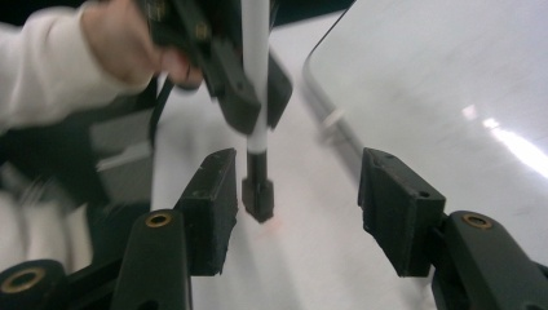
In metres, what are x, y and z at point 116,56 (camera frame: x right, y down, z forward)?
(-0.127, -0.080, 0.226)

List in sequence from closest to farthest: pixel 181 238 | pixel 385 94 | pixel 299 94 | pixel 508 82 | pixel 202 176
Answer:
pixel 181 238
pixel 202 176
pixel 508 82
pixel 385 94
pixel 299 94

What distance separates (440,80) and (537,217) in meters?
0.112

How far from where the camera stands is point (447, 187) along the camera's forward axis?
0.601 ft

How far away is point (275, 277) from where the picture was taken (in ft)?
0.699

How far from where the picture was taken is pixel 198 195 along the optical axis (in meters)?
0.071

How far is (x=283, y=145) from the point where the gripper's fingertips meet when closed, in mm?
198

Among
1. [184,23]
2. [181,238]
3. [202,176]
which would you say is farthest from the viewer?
[184,23]

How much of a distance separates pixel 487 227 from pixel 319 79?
278 mm

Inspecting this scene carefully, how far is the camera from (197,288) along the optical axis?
216 millimetres

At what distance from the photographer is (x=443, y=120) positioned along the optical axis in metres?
0.200

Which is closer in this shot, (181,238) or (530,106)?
(181,238)

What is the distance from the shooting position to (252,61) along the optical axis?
11.6cm

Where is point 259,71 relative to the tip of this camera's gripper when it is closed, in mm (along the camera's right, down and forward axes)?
(-15, -41, 5)

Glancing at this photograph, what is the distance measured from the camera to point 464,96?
0.641 feet

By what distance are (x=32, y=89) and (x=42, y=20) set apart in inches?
2.52

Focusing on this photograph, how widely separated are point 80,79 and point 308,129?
22.7cm

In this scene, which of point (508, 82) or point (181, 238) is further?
point (508, 82)

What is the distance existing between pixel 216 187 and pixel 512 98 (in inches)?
7.73

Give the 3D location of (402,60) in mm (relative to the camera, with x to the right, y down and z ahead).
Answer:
(113, -83, 246)

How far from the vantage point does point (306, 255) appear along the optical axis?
0.221m

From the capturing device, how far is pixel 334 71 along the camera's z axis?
0.309 meters

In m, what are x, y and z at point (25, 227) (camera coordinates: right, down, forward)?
(-0.270, 0.080, 0.303)

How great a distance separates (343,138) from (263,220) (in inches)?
6.65

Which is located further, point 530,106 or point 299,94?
point 299,94

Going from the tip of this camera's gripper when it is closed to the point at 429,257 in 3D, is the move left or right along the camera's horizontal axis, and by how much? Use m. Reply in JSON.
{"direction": "right", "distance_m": 0.032}

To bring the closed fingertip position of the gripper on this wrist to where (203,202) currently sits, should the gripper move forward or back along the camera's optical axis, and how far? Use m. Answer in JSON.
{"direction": "back", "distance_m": 0.043}
